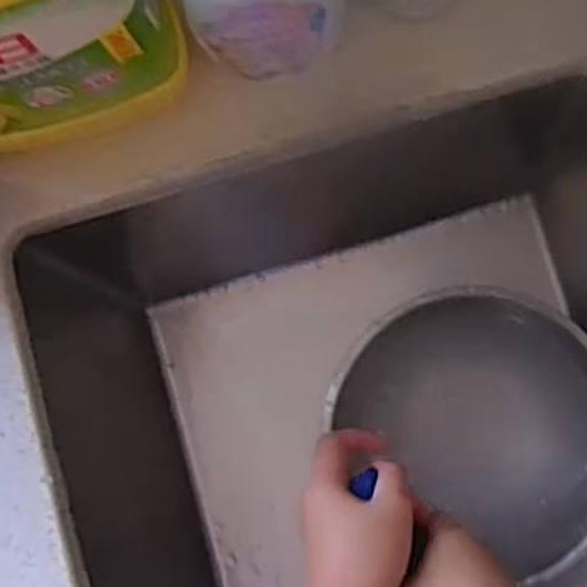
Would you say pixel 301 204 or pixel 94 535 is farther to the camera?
pixel 301 204

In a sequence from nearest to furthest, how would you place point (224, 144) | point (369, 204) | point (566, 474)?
point (224, 144) → point (566, 474) → point (369, 204)

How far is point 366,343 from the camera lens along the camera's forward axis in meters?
0.601

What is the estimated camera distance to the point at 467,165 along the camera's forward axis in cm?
69.6

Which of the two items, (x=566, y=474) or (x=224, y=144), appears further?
(x=566, y=474)

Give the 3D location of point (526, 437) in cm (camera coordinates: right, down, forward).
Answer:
(17.5, 10.8, 59.1)

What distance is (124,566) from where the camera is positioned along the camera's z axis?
2.002ft

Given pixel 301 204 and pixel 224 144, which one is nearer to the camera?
pixel 224 144

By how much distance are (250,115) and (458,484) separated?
31.1 cm

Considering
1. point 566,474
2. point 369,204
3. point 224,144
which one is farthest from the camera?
point 369,204

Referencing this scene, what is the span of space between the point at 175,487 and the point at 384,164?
1.059ft

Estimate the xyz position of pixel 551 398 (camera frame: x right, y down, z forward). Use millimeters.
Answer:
(192, 78, 583)

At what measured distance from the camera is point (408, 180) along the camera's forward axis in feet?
2.347

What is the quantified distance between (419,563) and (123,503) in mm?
261

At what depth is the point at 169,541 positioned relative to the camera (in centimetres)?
64.0

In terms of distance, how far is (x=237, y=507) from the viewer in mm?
672

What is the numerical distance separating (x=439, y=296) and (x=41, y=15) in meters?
0.329

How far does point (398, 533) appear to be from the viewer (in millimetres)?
439

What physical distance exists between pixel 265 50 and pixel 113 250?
270mm

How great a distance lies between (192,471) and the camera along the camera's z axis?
2.201 feet

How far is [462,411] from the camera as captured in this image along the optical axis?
0.602m

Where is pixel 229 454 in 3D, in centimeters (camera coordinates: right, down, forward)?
(-5.0, 13.4, 68.0)
